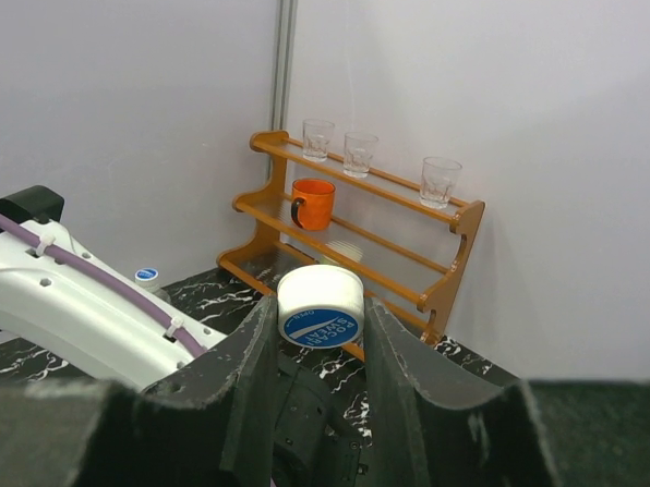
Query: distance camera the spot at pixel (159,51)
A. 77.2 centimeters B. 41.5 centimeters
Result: A.
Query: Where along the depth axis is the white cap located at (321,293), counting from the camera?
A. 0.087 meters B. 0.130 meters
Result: B.
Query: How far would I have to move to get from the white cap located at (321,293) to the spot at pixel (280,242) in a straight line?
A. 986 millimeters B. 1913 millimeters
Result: A.
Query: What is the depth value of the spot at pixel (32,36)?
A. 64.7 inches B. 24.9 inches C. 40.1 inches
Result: B.
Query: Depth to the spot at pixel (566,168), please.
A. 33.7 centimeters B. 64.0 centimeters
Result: B.
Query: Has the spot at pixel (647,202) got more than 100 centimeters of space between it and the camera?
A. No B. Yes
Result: A.
